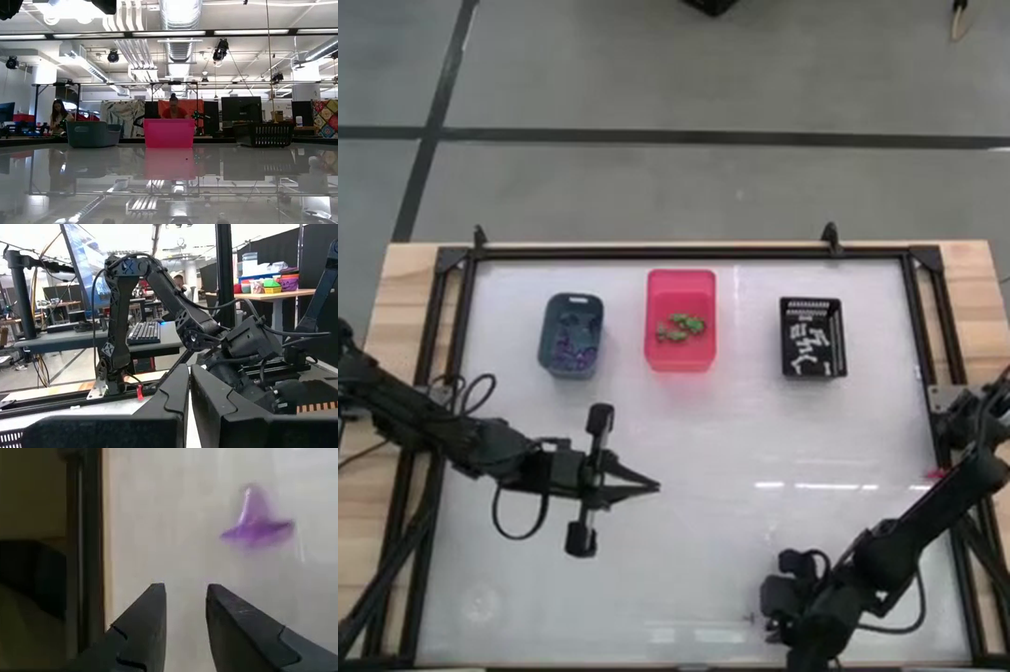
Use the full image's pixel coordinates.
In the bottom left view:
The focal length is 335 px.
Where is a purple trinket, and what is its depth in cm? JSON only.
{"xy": [256, 528], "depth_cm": 12.2}
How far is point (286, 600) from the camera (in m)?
0.11
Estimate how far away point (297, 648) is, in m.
0.07
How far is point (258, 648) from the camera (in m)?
0.07
